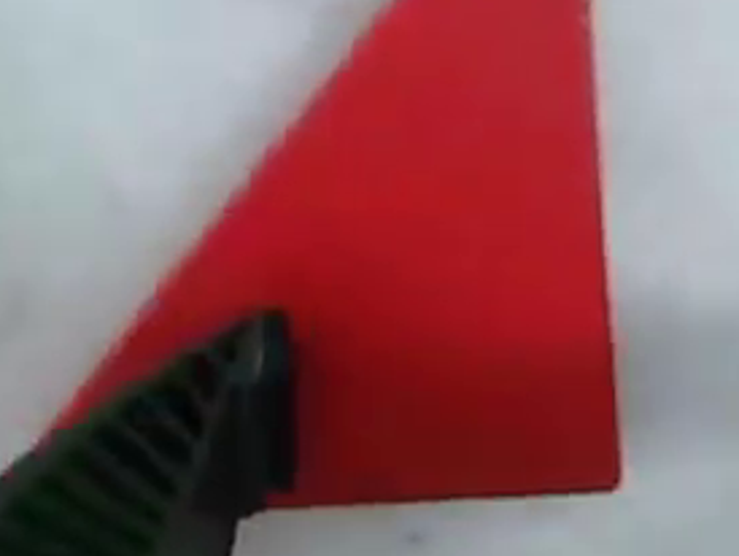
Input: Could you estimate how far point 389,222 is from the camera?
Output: I'd estimate 13.3 centimeters.
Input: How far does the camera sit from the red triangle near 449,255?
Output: Depth: 13.2 centimeters.
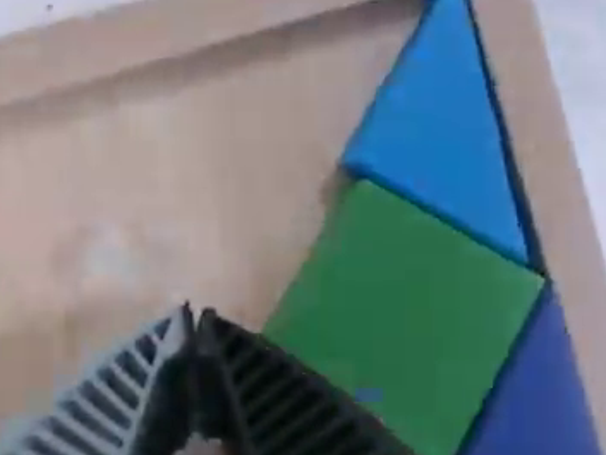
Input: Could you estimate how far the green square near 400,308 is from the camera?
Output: I'd estimate 12.4 centimeters.
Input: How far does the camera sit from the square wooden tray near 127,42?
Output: Depth: 11.7 centimeters.
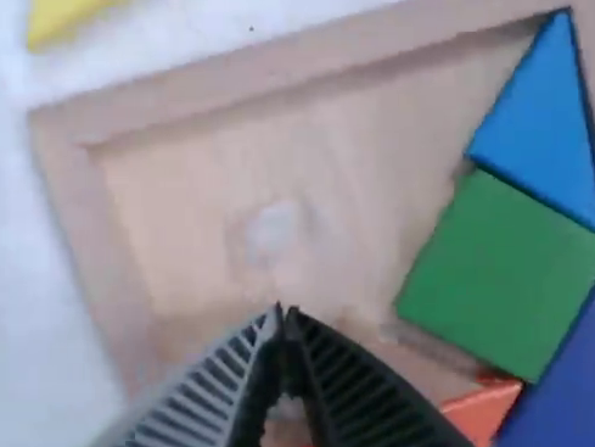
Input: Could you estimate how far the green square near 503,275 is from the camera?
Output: I'd estimate 11.5 centimeters.
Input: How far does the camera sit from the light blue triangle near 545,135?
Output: Depth: 11.2 centimeters.
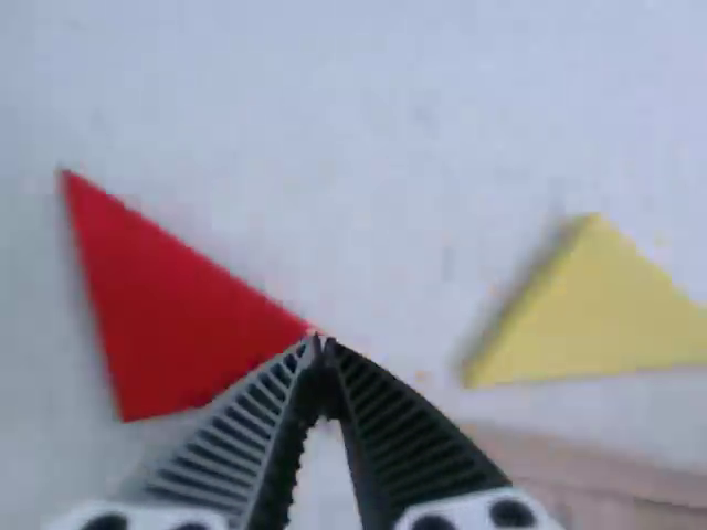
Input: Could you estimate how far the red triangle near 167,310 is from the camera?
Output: I'd estimate 13.4 centimeters.
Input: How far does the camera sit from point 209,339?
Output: Depth: 13.6 centimeters.
